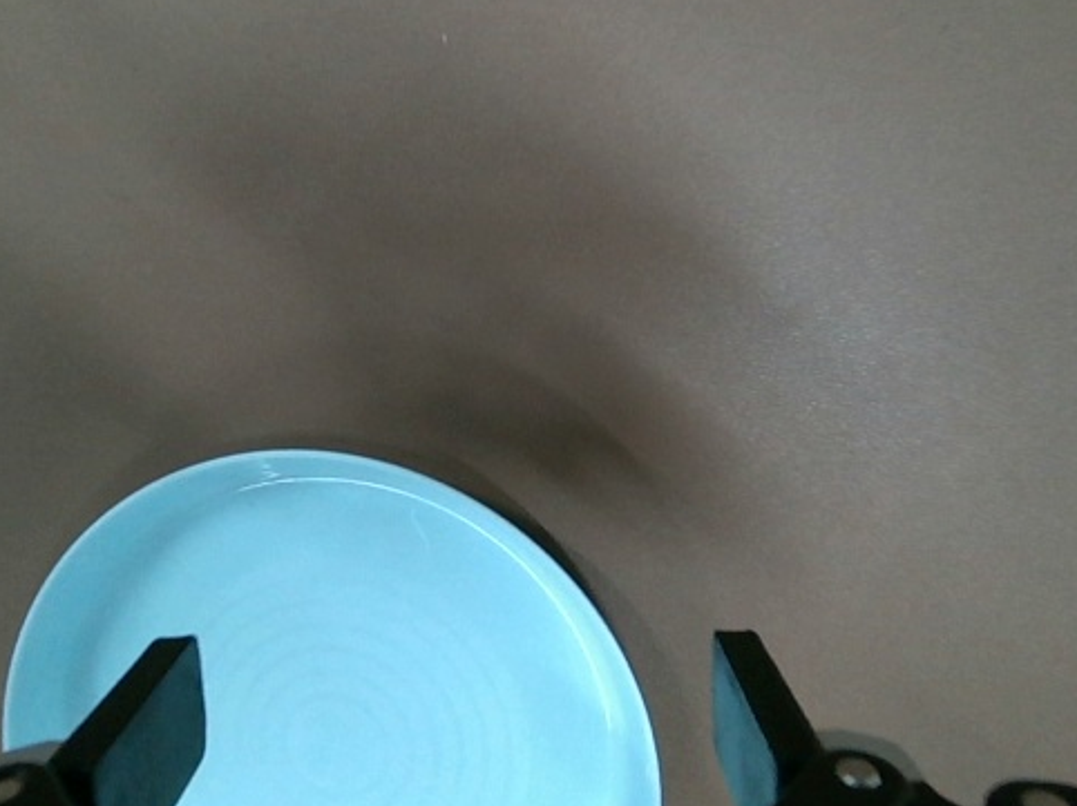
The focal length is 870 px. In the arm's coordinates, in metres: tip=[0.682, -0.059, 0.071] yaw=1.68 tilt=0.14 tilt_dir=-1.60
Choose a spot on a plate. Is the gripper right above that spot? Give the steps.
Plate: at (423, 693)
Where the gripper would land: (503, 542)
Offset right in the image ≈ -0.024 m
Offset up in the image ≈ -0.048 m
Image right, in the arm's axes = (cos(yaw), sin(yaw)) = (cos(1.68), sin(1.68)) = (-0.109, 0.994)
Image up, in the arm's axes = (-sin(yaw), cos(yaw)) = (-0.994, -0.109)
Move = offset right × image right + offset up × image up = -0.024 × (-0.109, 0.994) + (-0.048) × (-0.994, -0.109) = (0.050, -0.019) m
Target = tip + move = (0.682, -0.059) + (0.050, -0.019) = (0.732, -0.078) m
Distance to move = √(0.050² + (-0.019)²) = 0.053 m
Lined up (within 0.02 m)? 0.053 ≥ 0.02, so no
